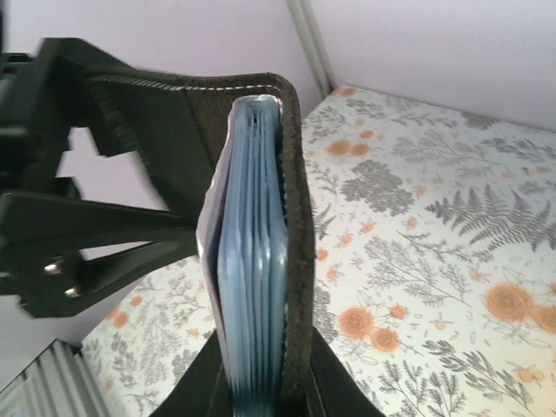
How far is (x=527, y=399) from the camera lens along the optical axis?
1.204 ft

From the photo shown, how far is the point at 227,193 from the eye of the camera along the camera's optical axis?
0.07 meters

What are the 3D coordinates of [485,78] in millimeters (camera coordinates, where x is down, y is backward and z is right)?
(-190, -554, 302)

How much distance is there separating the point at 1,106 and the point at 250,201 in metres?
0.14

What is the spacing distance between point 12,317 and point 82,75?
0.58 m

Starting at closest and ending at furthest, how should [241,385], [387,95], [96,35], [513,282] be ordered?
[241,385] → [513,282] → [96,35] → [387,95]

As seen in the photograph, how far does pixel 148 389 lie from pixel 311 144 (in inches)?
19.40

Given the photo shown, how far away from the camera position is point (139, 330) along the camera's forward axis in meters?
0.59

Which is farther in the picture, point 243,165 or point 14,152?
point 14,152

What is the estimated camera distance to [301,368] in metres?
0.06

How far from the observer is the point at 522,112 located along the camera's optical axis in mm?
553

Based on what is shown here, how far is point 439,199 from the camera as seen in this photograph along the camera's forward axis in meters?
0.54

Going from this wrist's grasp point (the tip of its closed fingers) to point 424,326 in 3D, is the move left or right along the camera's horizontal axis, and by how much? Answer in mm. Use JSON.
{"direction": "right", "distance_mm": 173}

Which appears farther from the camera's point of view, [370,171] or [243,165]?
[370,171]

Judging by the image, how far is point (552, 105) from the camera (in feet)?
1.68

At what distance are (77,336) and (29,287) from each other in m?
0.62

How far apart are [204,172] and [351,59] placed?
2.174 ft

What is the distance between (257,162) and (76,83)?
0.469ft

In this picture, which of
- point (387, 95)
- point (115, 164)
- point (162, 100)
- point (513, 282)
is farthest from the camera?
point (387, 95)

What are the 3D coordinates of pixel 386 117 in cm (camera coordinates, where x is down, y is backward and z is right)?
(-16.3, -68.0, 19.4)

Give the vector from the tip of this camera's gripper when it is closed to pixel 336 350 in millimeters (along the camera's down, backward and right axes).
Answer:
(141, -366, 74)

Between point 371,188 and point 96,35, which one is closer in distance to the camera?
point 96,35

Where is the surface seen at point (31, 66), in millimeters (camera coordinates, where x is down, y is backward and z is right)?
(-64, -161, -110)

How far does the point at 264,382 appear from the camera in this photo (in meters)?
0.06

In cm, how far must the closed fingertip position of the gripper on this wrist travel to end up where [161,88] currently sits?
9.3

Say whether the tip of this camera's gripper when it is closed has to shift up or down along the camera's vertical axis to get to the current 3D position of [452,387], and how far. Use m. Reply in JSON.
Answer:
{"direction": "down", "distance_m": 0.153}

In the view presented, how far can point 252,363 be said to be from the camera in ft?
0.20
